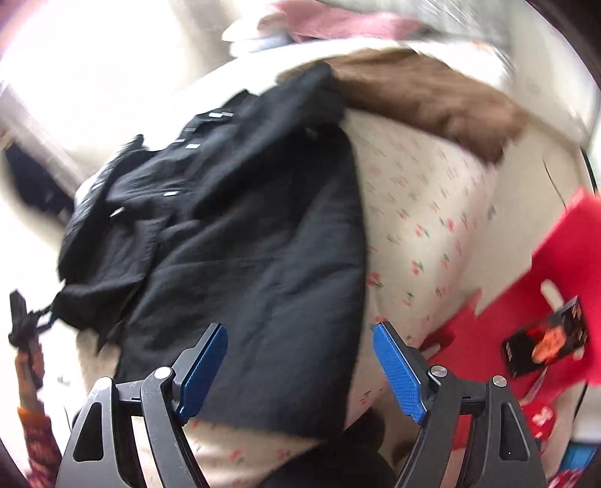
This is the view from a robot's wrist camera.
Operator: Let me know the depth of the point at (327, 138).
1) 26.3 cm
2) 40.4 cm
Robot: 1) 26.3 cm
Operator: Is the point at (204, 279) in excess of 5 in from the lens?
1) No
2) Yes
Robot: 2) Yes
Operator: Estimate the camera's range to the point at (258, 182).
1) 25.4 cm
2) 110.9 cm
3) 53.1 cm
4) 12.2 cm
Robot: 1) 25.4 cm
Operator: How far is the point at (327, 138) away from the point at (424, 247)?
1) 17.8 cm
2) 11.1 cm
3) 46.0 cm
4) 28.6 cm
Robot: 1) 17.8 cm
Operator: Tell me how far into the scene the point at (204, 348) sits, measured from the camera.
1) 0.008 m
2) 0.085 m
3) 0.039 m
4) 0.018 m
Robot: 2) 0.085 m
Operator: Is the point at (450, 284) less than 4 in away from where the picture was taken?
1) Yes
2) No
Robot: 2) No
